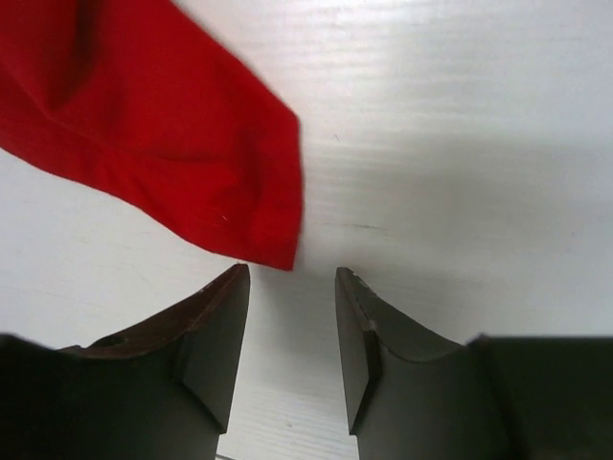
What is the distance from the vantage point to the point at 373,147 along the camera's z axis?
0.132 meters

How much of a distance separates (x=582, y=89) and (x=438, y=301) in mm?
83

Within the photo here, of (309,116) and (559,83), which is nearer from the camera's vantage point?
(559,83)

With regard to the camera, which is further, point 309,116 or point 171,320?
point 309,116

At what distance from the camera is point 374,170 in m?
0.135

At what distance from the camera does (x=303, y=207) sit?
14.9 centimetres

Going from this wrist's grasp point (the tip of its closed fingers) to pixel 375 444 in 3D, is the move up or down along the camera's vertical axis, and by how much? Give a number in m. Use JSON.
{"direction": "down", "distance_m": 0.031}

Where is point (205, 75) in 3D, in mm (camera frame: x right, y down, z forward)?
(-37, -58, 135)

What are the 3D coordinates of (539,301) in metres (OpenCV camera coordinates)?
(0.084, 0.024, 0.134)

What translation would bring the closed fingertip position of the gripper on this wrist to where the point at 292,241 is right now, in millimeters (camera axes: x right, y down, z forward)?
(1, -14, 2)

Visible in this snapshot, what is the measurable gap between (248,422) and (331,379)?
0.064 m

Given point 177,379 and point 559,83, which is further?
point 559,83

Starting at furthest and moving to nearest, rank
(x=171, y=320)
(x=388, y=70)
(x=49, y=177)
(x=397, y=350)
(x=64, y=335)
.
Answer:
(x=64, y=335), (x=49, y=177), (x=388, y=70), (x=171, y=320), (x=397, y=350)

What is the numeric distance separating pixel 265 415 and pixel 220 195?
0.406 feet

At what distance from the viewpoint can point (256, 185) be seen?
14.7 centimetres

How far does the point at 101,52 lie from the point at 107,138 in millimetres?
32

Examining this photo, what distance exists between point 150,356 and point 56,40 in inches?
5.09

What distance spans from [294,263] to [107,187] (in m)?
0.090

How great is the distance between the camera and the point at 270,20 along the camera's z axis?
5.00 inches

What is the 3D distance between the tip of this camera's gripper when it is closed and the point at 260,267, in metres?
0.022

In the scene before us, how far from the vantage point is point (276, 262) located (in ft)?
0.512

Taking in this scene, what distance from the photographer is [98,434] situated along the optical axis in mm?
55

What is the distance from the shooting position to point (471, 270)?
0.450 ft

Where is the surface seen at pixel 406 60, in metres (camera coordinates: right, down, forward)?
(0.032, -0.056, 0.119)

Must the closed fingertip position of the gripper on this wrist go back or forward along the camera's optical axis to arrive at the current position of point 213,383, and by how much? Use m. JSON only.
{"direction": "back", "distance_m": 0.043}

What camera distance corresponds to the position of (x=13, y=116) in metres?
0.159

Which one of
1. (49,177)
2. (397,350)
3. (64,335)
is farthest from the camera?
(64,335)
